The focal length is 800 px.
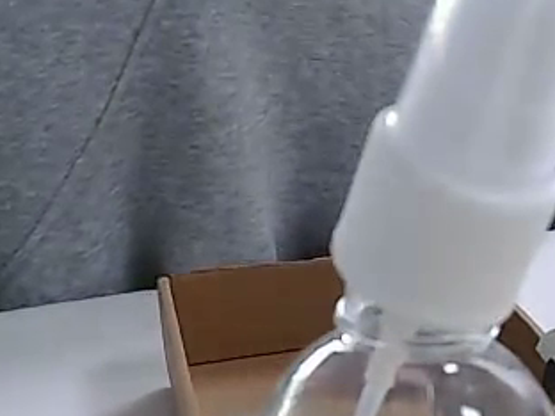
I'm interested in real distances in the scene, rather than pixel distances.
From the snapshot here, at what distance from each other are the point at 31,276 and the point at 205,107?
0.514 feet

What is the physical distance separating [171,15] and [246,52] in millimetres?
48

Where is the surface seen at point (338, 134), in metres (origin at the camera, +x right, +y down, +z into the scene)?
(0.041, -0.049, 0.536)

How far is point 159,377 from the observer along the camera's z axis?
444 millimetres

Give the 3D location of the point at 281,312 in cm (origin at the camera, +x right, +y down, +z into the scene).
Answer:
(0.2, 5.8, 44.9)

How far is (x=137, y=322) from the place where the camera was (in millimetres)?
503

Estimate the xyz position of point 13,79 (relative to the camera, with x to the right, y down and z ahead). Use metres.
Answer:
(-0.148, -0.072, 0.484)

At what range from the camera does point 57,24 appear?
0.476m

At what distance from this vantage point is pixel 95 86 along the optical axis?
48.9 cm

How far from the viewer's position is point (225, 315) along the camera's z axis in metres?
0.442

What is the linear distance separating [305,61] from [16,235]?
0.689 ft

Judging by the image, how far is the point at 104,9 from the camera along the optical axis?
47.7 centimetres

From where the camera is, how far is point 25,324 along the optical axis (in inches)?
19.87

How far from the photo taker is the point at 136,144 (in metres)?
0.508

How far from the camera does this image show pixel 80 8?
0.476 metres

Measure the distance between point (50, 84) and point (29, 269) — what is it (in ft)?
0.396

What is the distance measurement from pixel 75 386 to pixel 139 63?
18.8 centimetres

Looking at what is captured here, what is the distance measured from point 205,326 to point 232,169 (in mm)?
122
